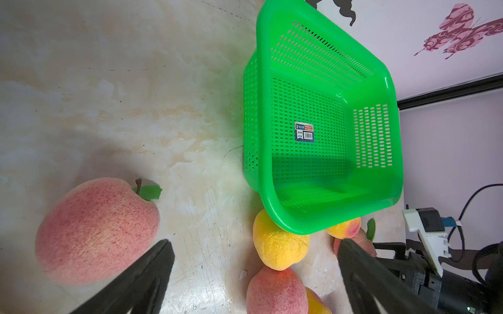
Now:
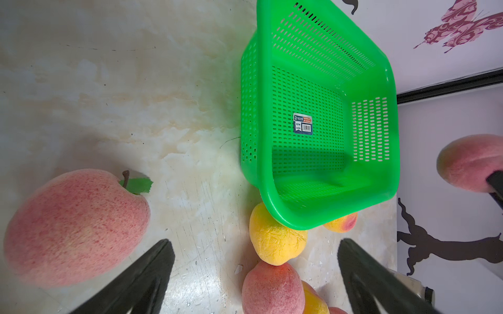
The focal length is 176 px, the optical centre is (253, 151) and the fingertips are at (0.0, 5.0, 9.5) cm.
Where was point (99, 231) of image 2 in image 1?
[116, 233]
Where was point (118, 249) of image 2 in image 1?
[132, 250]
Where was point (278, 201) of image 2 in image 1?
[278, 206]
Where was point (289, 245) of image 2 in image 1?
[291, 250]
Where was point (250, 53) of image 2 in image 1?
[252, 68]
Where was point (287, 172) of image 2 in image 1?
[289, 179]
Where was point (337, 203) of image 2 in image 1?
[339, 208]
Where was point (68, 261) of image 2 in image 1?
[89, 260]
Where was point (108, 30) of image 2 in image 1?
[124, 53]
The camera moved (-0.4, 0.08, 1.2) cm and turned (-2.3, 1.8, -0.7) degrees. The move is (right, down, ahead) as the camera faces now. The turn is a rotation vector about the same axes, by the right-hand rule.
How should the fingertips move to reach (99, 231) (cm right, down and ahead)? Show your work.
Match in image 1: (116, 233)
Lens distortion: small
Corrected for the turn = (116, 233) rotated by (2.3, -1.8, 0.7) degrees = (108, 225)
Parallax in x = 108 − 99 = 9 px, too small to triangulate
Depth ≈ 10.9 cm
Right of the camera ≈ -9.6 cm
Down from the camera ≈ 4.7 cm
From the fingertips = (right, down, depth) − fingertips = (-9.6, 4.7, 10.9) − (0.0, 5.0, 9.5) = (-9.6, -0.3, 1.4) cm
Between the fingers? no
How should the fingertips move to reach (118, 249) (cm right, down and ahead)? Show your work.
Match in image 1: (132, 250)
Lens distortion: small
Corrected for the turn = (132, 250) rotated by (2.3, -1.8, 0.7) degrees = (125, 241)
Parallax in y = 241 − 249 = -8 px, too small to triangulate
Depth ≈ 11.8 cm
Right of the camera ≈ -9.1 cm
Down from the camera ≈ 6.2 cm
From the fingertips = (right, down, depth) − fingertips = (-9.1, 6.2, 11.8) − (0.0, 5.0, 9.5) = (-9.1, 1.2, 2.3) cm
Between the fingers? no
